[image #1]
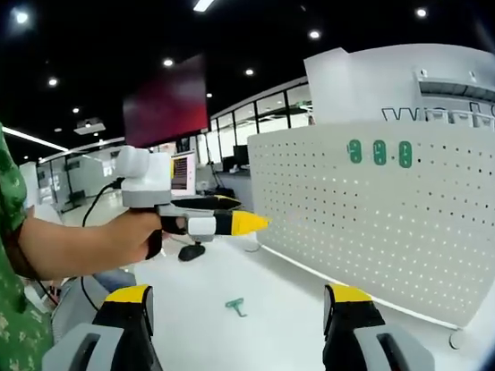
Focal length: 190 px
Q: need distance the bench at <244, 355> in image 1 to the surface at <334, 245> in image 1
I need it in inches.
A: 11.9 inches
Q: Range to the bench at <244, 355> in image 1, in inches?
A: 9.0 inches
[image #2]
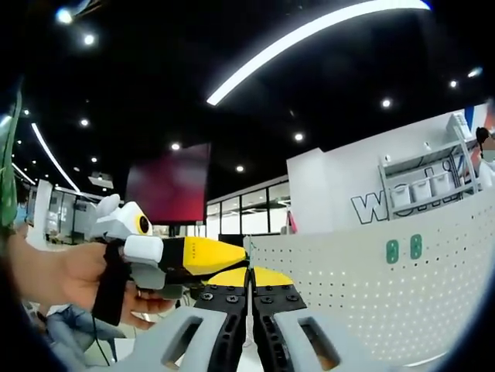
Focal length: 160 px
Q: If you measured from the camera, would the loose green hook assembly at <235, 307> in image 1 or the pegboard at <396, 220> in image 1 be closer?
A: The pegboard
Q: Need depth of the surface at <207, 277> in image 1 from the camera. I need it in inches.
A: 18.7 inches
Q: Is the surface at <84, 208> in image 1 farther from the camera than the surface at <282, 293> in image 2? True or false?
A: True
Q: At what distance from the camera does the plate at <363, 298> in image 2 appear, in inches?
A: 8.2 inches
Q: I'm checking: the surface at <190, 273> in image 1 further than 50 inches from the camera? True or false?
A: False
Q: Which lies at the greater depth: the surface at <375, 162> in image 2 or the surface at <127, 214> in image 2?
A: The surface at <375, 162> in image 2
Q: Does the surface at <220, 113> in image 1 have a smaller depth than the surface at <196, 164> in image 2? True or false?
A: False
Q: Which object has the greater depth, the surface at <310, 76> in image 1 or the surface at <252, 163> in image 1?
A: The surface at <310, 76> in image 1
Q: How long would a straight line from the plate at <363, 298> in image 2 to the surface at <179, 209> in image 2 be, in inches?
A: 26.4 inches
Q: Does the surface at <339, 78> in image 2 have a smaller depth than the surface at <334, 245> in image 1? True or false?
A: False
